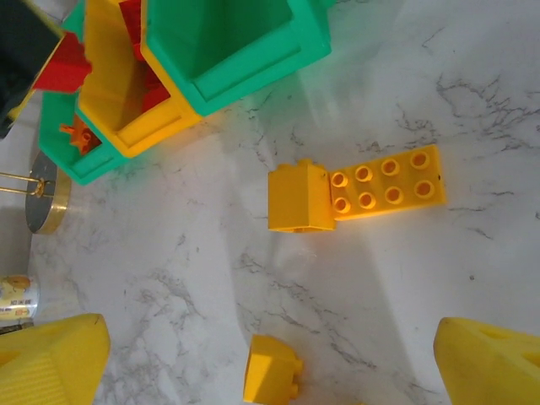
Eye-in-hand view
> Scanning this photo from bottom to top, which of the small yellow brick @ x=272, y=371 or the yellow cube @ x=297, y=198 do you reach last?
the yellow cube
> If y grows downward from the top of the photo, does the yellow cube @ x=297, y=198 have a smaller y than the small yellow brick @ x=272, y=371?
yes
